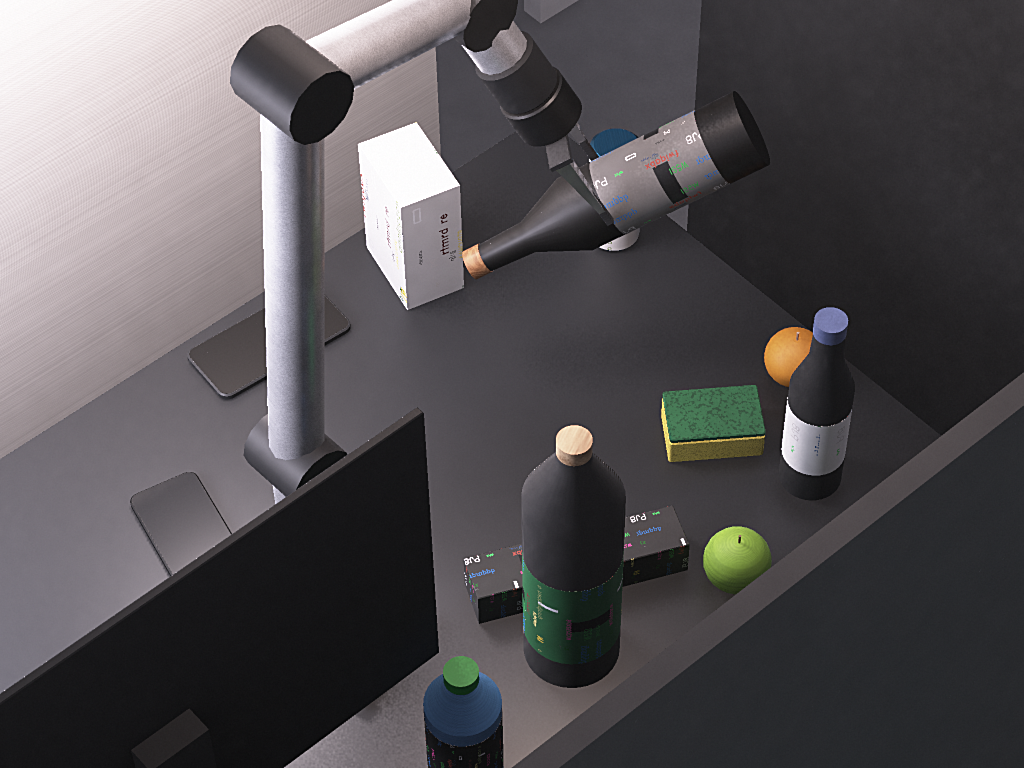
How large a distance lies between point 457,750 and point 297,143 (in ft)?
1.787

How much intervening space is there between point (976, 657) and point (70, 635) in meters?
0.825

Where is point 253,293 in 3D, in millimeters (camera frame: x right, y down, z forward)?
(-299, -105, 2880)

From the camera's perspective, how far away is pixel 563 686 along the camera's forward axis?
224.6cm

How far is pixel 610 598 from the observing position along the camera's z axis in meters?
2.158

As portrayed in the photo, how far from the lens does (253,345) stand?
2.491 meters

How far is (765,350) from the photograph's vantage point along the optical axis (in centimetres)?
244.7

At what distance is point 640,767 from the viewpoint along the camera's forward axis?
5.490 ft

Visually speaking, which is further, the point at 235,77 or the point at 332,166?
the point at 332,166

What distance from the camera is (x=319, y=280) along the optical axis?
2.035 meters

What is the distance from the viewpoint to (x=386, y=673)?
2.108 metres

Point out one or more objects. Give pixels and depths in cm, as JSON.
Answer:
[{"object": "bottle", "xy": [463, 718], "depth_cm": 208.1}]

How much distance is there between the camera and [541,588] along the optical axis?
2.138 metres

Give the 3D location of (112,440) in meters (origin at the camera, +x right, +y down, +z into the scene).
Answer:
(-0.390, 0.055, 2.428)

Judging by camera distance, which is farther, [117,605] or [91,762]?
[117,605]

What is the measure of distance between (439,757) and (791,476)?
46.2 cm

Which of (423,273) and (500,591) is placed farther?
(423,273)

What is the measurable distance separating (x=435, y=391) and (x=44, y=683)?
0.778 m
